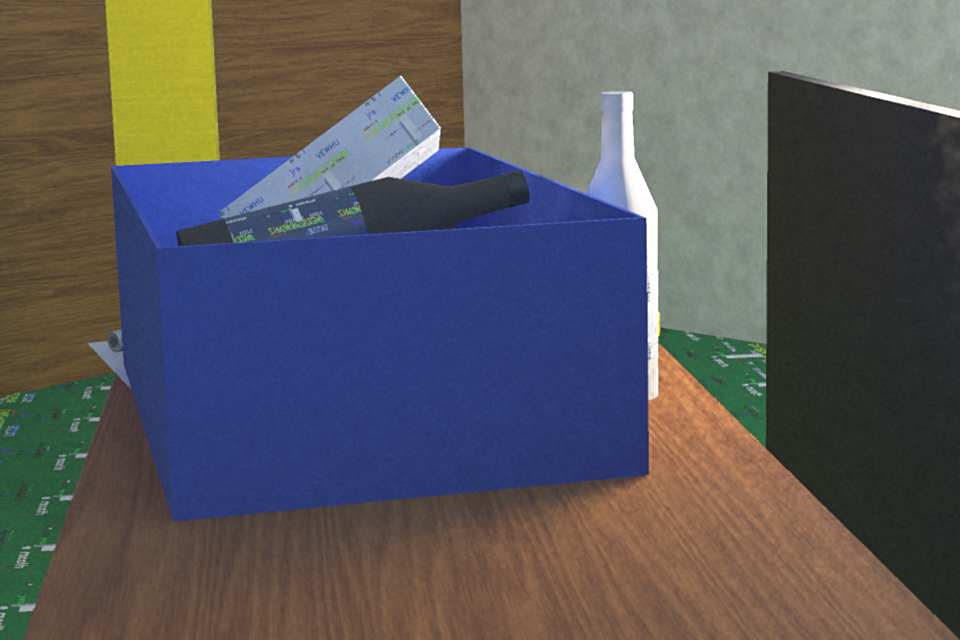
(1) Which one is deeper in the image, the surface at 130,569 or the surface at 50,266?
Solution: It would be the surface at 50,266.
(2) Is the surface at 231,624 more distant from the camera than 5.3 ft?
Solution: No
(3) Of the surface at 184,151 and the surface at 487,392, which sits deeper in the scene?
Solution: I think the surface at 184,151.
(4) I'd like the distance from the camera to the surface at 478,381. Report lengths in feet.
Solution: Roughly 5 ft.
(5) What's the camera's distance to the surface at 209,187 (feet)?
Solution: Its depth is about 7 ft.
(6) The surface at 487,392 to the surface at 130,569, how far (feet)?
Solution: Looks like 1 ft.
